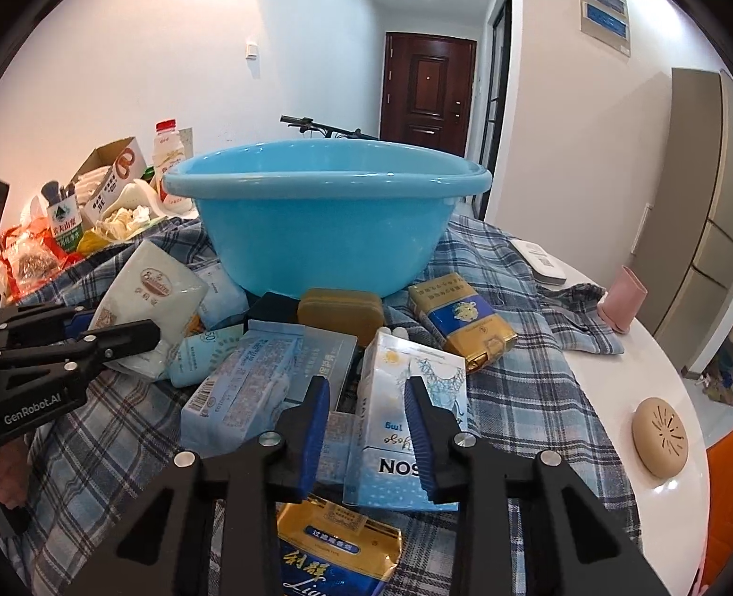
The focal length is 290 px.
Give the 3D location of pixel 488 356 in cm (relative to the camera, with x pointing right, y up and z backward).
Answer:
(8.6, -4.0, -18.7)

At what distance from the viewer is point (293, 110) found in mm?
1482

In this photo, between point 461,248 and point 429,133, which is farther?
point 429,133

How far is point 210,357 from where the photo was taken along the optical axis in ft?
0.572

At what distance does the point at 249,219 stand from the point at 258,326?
0.067 meters

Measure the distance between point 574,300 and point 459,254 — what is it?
0.482 ft

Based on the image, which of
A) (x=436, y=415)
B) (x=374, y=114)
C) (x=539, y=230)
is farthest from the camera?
(x=374, y=114)

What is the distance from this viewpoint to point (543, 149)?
1085 mm

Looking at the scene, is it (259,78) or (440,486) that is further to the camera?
(259,78)

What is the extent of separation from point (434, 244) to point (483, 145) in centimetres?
291.0

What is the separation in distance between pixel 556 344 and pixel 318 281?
0.676 ft

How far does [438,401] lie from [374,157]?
0.332 metres

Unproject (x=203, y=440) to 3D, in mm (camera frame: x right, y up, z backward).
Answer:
(-75, -65, -106)

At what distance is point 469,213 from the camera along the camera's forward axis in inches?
106.87

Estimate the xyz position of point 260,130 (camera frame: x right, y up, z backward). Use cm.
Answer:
(-55.2, 88.1, -126.3)

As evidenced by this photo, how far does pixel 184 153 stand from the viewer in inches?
17.33

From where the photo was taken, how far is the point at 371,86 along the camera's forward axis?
2.719 meters

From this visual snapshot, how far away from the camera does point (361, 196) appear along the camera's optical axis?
5.38 inches

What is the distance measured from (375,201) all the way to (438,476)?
5.58 inches

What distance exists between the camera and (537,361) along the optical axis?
0.202 metres

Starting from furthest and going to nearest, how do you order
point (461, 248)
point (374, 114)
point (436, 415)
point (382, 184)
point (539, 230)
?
point (374, 114)
point (539, 230)
point (461, 248)
point (382, 184)
point (436, 415)

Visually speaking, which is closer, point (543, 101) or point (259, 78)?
point (543, 101)

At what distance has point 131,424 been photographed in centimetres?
13.4
